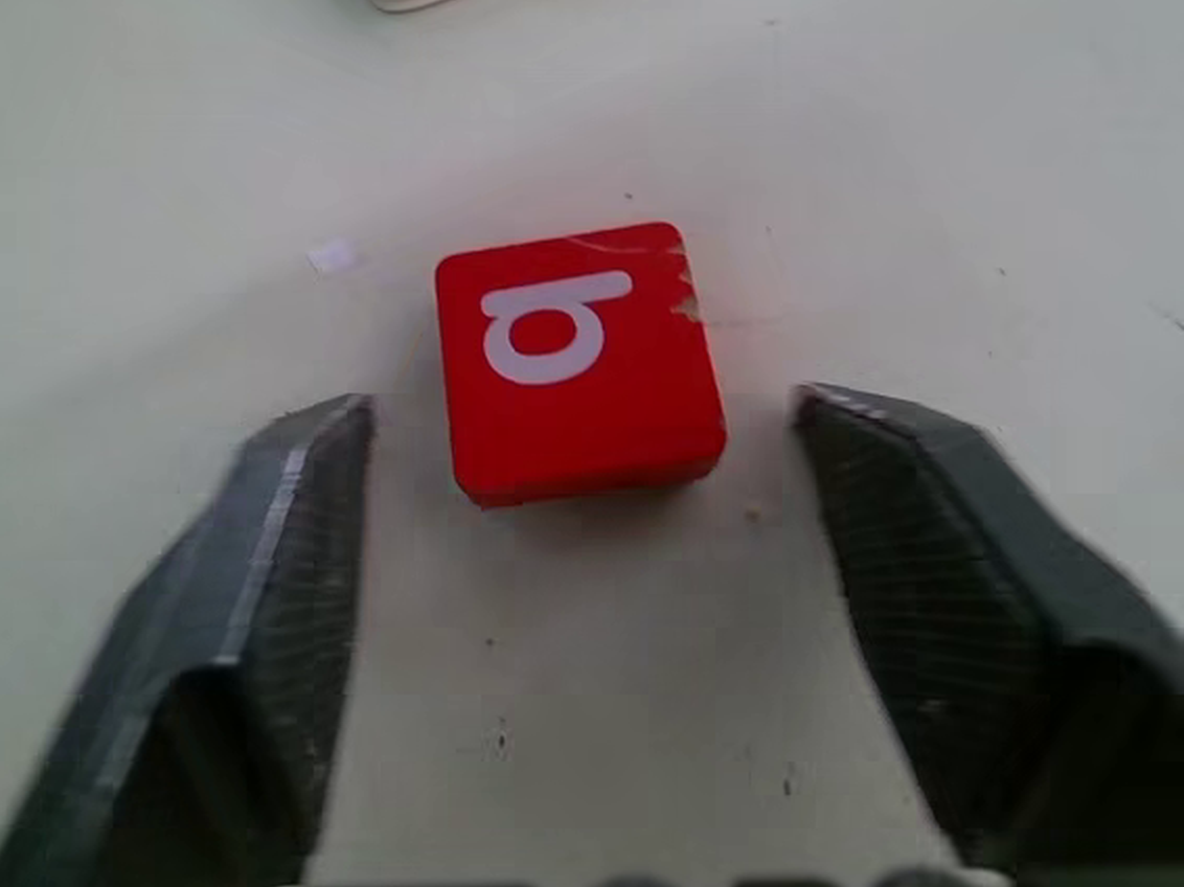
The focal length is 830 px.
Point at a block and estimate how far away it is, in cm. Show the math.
Position in the image: (578, 360)
Edges: (446, 384), (705, 347)
Apparent size = sqrt((705 - 446)^2 + (384 - 347)^2) = 262 px
Physical size: about 3.1 cm
Distance from the camera = focal length * physical size / apparent size = 830 * 3.1 / 262 = 9.8 cm
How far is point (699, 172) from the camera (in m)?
0.126
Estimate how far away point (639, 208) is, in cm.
12.5
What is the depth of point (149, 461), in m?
0.112
